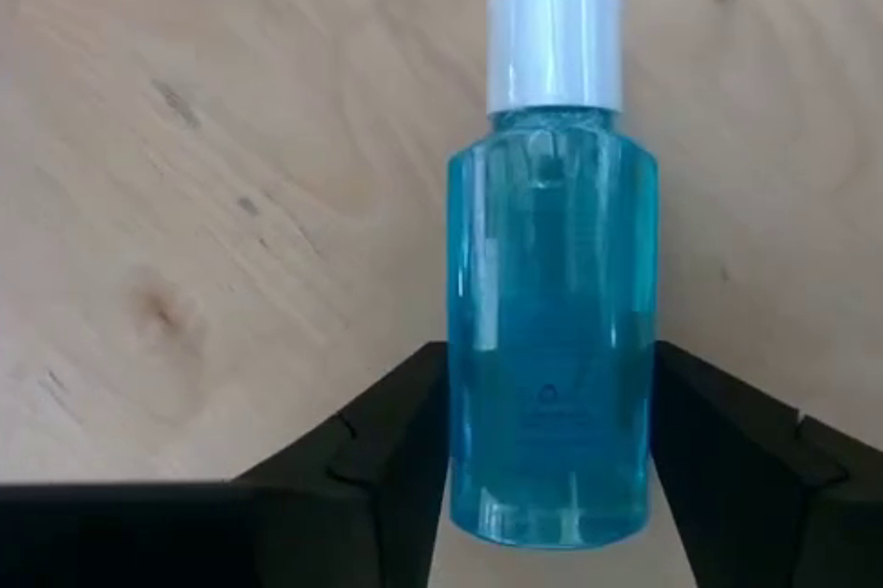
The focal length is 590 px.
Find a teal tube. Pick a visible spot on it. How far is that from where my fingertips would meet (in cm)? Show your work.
Where the fingertips would meet: pixel (546, 362), depth ≈ 10.9 cm
Teal tube: pixel (548, 334), depth ≈ 9.0 cm
Forward = object depth − fingertip depth = 9.0 − 10.9 = -1.9 cm
Right of the fingertips ≈ -0.1 cm
Down from the fingertips ≈ -0.8 cm
Distance = √(forward² + right² + down²) = √((-1.9)² + (-0.1)² + (-0.8)²) = 2.1 cm
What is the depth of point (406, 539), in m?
0.07
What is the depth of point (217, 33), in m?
0.12
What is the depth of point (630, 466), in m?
0.09
